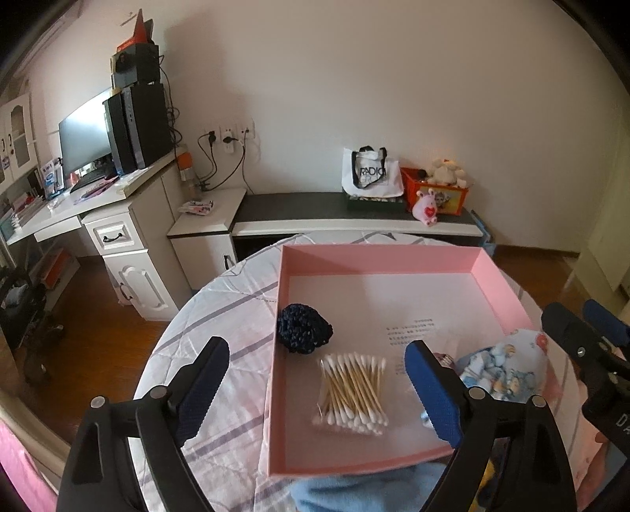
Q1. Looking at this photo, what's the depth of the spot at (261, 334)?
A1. From the lens, the spot at (261, 334) is about 0.273 meters away.

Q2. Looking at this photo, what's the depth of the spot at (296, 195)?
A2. From the lens, the spot at (296, 195) is about 1.260 meters away.

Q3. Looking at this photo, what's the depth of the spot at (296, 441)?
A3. From the lens, the spot at (296, 441) is about 0.188 meters away.

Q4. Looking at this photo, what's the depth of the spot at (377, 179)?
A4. From the lens, the spot at (377, 179) is about 1.103 meters away.

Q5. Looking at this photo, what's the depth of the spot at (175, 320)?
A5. From the lens, the spot at (175, 320) is about 0.295 meters away.

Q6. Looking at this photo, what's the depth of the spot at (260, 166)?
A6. From the lens, the spot at (260, 166) is about 1.175 meters away.

